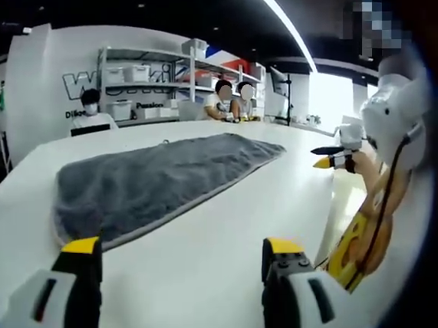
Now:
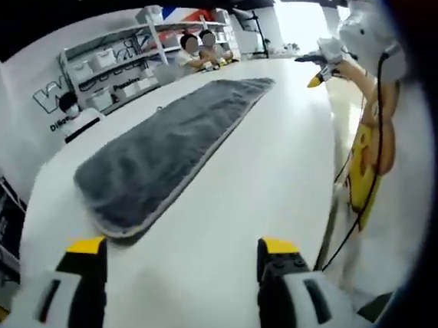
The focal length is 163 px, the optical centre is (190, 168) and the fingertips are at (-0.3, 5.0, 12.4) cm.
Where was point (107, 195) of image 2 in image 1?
[77, 204]
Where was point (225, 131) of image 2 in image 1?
[216, 188]
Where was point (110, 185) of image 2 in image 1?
[83, 196]
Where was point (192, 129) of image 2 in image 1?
[185, 174]
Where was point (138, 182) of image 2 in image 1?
[108, 206]
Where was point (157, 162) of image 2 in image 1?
[137, 195]
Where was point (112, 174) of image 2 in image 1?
[90, 186]
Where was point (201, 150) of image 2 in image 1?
[183, 200]
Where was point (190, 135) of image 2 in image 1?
[180, 180]
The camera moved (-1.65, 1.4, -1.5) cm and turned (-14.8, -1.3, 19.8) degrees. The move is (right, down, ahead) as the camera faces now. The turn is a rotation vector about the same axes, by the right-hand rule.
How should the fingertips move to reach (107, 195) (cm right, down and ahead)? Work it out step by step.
In image 1: (77, 204)
Lens distortion: too large to triangulate
Depth by eye ≈ 22.8 cm
Right of the camera ≈ -13.0 cm
Down from the camera ≈ 4.3 cm
Offset = (right, down, depth) - fingertips = (-13.0, 4.3, 22.8) - (-0.3, 5.0, 12.4) = (-12.7, -0.7, 10.4) cm
If I closed now, would that point be between the fingertips? no
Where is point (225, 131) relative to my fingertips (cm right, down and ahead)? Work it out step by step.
In image 1: (216, 188)
Lens distortion: small
Corrected for the turn = (216, 188) rotated by (14.8, 1.3, -19.8) degrees = (218, 136)
Disparity in x = 218 - 225 = -7 px, too small to triangulate
Depth by eye ≈ 28.8 cm
Right of the camera ≈ 6.3 cm
Down from the camera ≈ -6.8 cm
Offset = (right, down, depth) - fingertips = (6.3, -6.8, 28.8) - (-0.3, 5.0, 12.4) = (6.6, -11.8, 16.4) cm
If I closed now, would that point be between the fingertips? no
